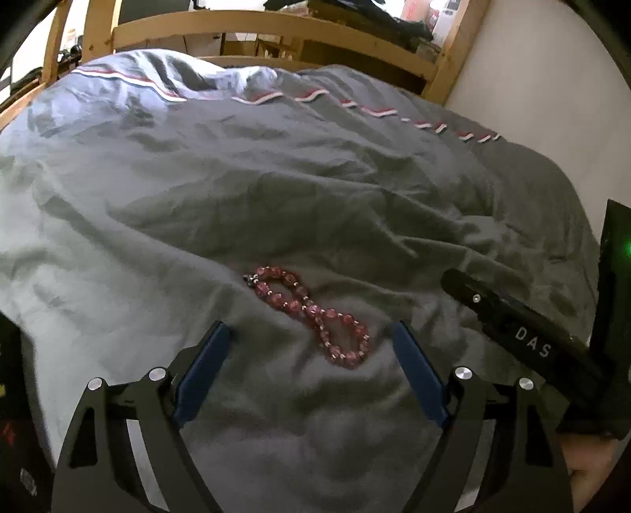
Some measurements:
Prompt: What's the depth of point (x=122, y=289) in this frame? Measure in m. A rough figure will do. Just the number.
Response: 0.11

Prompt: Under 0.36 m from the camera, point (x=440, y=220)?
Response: Yes

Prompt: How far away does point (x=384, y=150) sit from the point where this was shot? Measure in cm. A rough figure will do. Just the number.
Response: 23

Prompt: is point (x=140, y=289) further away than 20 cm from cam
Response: No

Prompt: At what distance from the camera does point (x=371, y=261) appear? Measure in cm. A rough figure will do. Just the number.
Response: 17

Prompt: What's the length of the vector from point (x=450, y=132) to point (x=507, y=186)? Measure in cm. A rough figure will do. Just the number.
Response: 16

